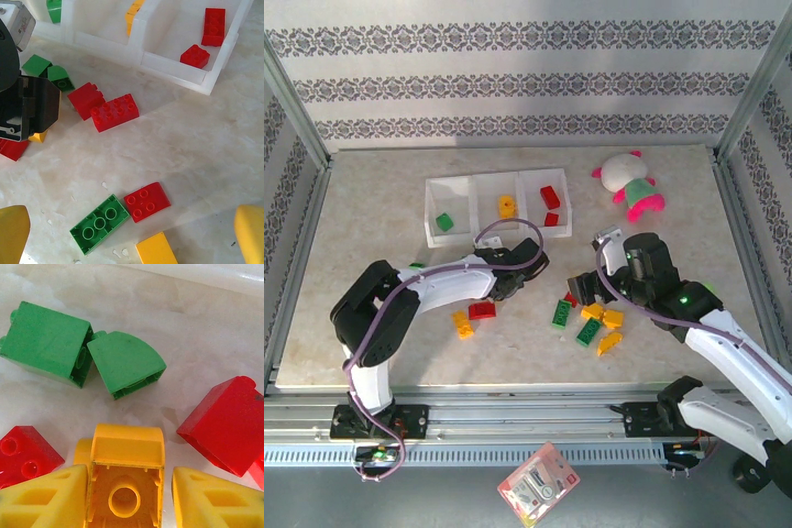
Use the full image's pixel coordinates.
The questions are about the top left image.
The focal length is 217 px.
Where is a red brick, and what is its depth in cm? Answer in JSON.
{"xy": [147, 201], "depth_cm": 24.7}
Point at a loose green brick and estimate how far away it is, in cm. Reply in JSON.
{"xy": [99, 223], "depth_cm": 24.4}
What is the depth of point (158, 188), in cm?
25.8
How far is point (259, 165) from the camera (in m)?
0.269
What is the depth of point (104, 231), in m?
0.241
